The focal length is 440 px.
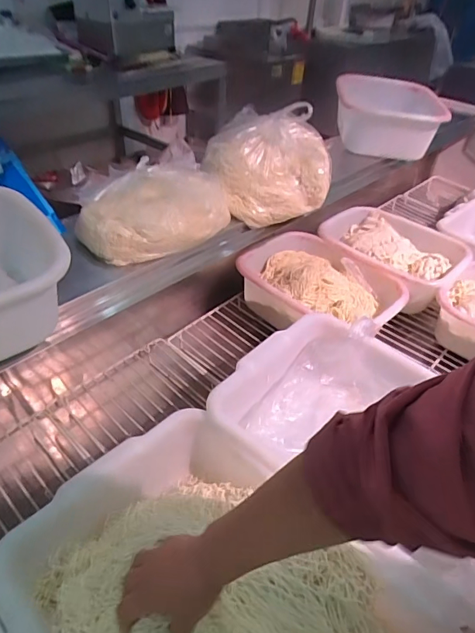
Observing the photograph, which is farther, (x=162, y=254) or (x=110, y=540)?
(x=162, y=254)

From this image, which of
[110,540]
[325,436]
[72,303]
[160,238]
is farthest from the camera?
[160,238]

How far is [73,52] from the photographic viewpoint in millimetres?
2125

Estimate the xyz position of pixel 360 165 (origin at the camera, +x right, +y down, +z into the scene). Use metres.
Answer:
(0.356, -0.440, 1.282)

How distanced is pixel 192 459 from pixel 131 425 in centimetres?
20.1

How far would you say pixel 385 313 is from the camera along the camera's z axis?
3.285 feet

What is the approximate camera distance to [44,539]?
1.981 feet

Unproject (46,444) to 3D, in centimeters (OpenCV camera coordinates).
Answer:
(-38.6, 25.8, 89.0)

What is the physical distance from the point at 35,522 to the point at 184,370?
1.575 feet

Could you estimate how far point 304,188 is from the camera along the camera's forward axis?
97.5cm

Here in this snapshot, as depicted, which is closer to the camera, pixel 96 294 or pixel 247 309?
pixel 96 294

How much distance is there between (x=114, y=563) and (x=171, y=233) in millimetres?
518

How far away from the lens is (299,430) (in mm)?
849

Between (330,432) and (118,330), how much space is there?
759mm

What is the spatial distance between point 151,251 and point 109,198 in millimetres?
128

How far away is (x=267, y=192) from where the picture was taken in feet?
3.10

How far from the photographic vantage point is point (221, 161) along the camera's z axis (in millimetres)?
957

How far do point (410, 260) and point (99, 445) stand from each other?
0.94m

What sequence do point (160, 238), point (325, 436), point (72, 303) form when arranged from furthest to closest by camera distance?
point (160, 238) > point (72, 303) > point (325, 436)

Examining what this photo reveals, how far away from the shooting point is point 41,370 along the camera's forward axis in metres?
0.94

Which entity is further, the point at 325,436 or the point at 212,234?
the point at 212,234

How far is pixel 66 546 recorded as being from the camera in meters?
0.63

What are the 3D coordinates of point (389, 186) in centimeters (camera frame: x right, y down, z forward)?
(63.4, -54.4, 184.2)
